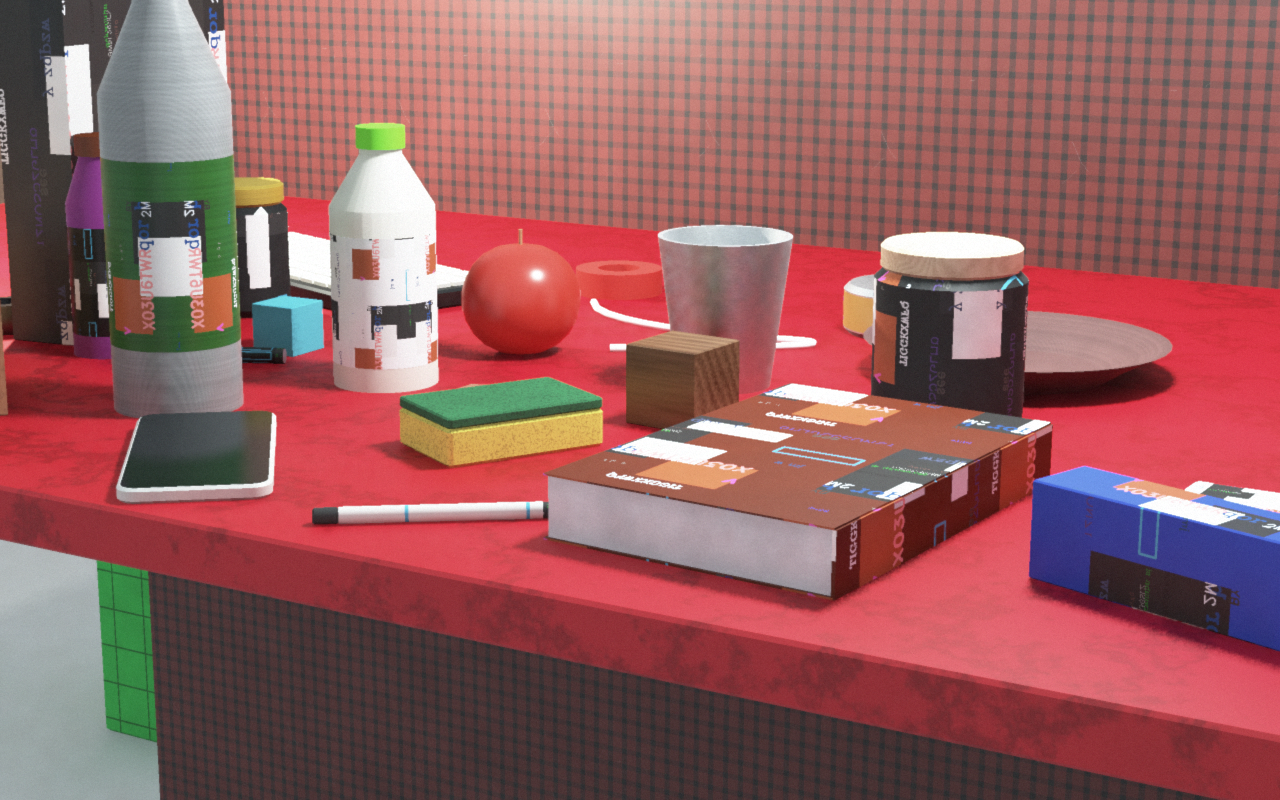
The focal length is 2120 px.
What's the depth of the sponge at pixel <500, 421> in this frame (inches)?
That's 44.9 in.
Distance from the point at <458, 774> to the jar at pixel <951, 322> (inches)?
Roughly 45.4 in.
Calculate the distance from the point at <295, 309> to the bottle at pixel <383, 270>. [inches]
I'd say 5.3 in.
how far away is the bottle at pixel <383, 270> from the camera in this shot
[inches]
Roughly 50.5 in from the viewpoint.
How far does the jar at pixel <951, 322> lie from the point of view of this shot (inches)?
About 46.2 in from the camera.
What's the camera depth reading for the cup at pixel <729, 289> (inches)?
Looks like 50.2 in.
